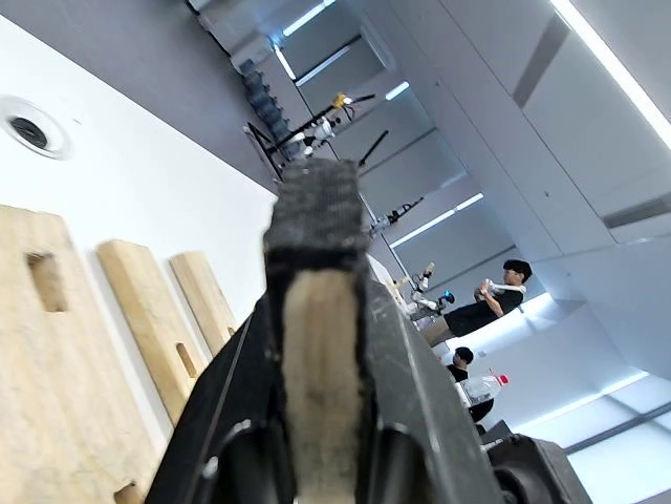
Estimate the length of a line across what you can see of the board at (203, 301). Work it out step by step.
Actual span: about 3.4 cm
Edge pixels: (191, 307), (222, 293)
Span in pixels = sqrt((222 - 191)^2 + (307 - 293)^2) = 34 px
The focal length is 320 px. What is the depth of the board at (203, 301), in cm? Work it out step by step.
Depth = focal length * actual span / span in pixels = 320 * 3.4 / 34 = 32.0 cm
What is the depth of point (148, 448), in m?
0.181
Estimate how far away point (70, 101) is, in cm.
31.7
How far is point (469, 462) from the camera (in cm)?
5.0
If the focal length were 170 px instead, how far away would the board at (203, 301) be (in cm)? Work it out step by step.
Depth = focal length * actual span / span in pixels = 170 * 3.4 / 34 = 17.0 cm
